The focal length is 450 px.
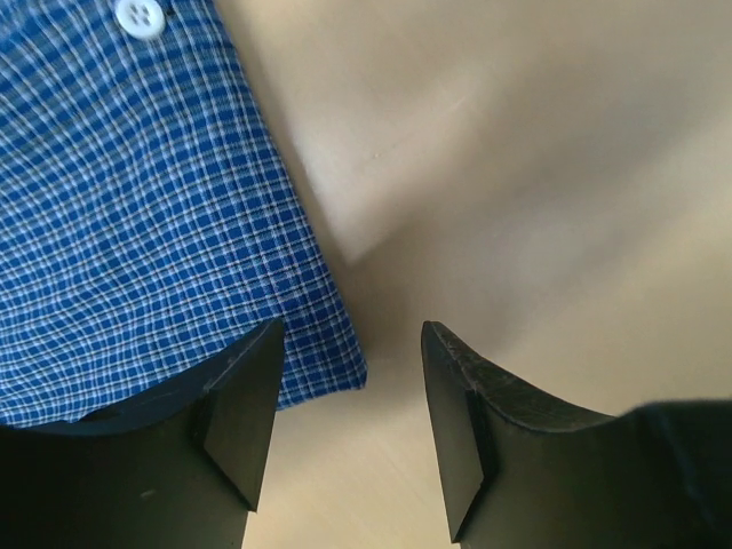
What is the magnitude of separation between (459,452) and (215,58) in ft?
0.454

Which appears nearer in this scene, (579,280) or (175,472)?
(175,472)

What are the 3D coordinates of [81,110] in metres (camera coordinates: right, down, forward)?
(-0.098, -0.058, 0.151)

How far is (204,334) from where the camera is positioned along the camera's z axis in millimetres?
170

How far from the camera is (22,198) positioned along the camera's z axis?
0.537 ft

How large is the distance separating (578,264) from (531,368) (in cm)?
4.5

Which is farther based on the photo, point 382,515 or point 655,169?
point 382,515

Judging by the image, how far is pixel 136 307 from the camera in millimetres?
174

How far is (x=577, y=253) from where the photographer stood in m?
0.165

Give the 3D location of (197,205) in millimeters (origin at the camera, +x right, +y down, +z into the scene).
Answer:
(-59, -26, 154)

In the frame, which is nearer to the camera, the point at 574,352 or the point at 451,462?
the point at 451,462

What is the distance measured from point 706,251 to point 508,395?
4.98 inches

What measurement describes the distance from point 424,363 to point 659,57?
0.428 feet

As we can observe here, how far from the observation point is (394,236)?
0.171m

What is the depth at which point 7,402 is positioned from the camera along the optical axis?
0.639 feet

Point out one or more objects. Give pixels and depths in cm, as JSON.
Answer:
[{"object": "blue check shirt", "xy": [149, 229], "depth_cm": 16.1}]

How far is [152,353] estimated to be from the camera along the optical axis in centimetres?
17.5

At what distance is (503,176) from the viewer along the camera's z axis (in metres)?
0.160
